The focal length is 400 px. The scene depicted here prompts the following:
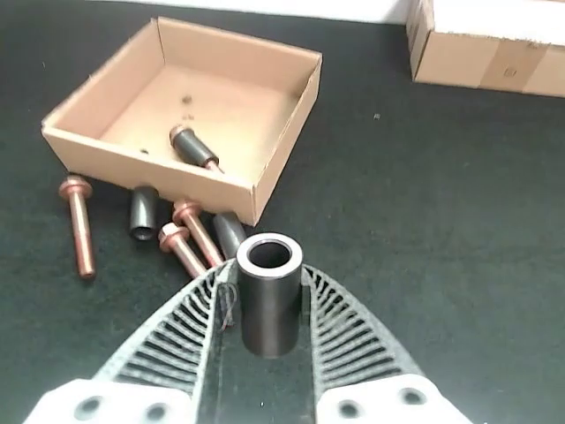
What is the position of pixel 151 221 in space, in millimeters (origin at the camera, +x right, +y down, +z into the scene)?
(-82, 10, 259)

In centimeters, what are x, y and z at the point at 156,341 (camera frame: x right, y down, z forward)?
(-2.7, 3.1, 9.1)

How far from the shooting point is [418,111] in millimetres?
357

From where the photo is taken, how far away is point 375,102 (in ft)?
1.190

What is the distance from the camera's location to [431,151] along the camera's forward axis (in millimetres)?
325

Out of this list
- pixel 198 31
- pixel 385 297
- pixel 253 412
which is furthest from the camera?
pixel 198 31

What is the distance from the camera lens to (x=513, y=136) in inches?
13.30

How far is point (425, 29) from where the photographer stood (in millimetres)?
357

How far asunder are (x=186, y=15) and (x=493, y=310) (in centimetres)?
42.1

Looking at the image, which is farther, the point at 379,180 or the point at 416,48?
the point at 416,48

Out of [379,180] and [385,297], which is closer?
[385,297]

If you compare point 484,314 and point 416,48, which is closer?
point 484,314

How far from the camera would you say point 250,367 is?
220 mm

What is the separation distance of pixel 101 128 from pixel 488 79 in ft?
1.118

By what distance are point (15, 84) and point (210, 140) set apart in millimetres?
202

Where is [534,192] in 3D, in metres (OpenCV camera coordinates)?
(0.191, -0.010, 0.300)

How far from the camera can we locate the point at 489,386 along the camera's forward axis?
0.215 meters

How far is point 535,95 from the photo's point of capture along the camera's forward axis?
0.372 meters

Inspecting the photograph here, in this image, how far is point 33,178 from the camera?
11.83 inches

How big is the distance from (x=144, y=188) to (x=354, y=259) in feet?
0.488

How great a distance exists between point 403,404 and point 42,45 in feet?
1.535

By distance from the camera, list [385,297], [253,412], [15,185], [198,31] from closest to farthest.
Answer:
[253,412]
[385,297]
[15,185]
[198,31]

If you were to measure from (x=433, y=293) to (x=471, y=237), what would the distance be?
0.056 metres
